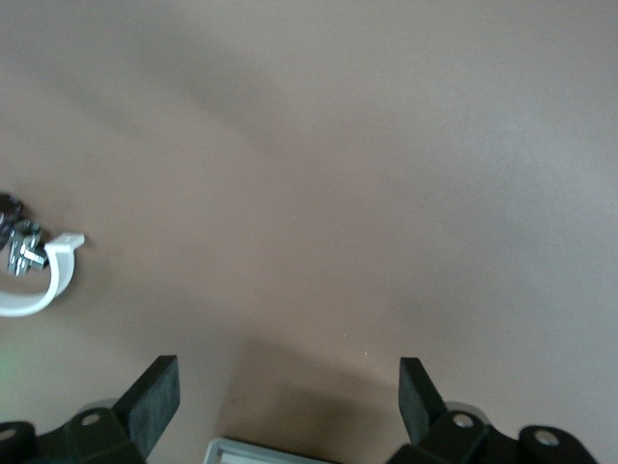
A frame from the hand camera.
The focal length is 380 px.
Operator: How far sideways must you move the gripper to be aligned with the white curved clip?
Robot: Estimate: 31.7 cm to the left.
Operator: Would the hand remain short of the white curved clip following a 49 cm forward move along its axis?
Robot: No.
